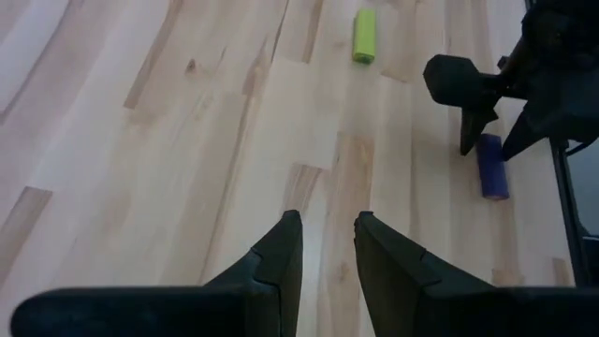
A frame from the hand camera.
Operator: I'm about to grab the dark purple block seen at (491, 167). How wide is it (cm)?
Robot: about 3cm
